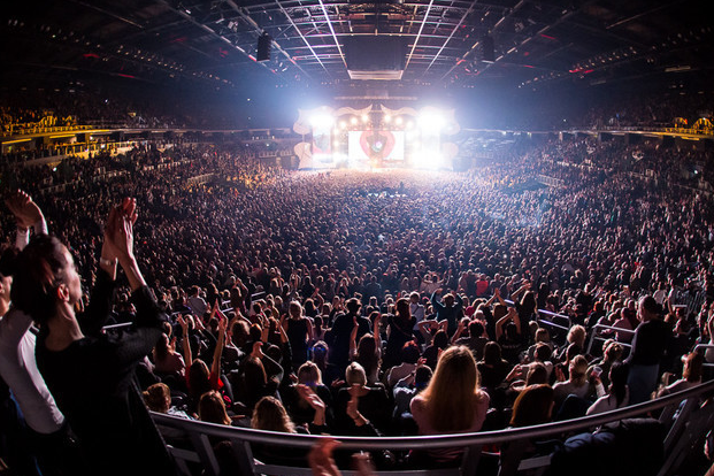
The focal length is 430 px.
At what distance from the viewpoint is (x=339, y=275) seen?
34.7ft

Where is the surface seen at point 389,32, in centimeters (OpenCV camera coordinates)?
(154, -956, 2016)

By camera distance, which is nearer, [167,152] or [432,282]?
[432,282]

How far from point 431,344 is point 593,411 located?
8.36ft

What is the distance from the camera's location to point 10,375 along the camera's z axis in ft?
6.11

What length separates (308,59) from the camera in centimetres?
2848

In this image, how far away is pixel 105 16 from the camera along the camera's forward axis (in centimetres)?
1700

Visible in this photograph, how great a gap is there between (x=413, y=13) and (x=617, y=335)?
1509 cm

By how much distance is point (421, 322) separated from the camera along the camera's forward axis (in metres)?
6.65

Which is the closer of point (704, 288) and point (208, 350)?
point (208, 350)

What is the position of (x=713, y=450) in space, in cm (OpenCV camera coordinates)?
(210, 125, 236)

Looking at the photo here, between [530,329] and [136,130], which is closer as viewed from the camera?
[530,329]

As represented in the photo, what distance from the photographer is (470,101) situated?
45201 millimetres

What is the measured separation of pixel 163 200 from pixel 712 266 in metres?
21.4

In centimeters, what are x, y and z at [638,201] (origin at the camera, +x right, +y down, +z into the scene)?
(1350, -173, 1978)

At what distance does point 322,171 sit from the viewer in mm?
44099

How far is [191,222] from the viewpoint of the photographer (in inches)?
657

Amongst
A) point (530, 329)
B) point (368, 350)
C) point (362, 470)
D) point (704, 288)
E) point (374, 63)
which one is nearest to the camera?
point (362, 470)

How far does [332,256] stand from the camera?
11858mm

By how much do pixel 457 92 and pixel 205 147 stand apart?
25.6m

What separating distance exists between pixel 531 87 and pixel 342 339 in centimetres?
3768

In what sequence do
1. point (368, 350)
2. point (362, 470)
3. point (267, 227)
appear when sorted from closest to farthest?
point (362, 470) < point (368, 350) < point (267, 227)

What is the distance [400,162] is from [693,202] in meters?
32.5
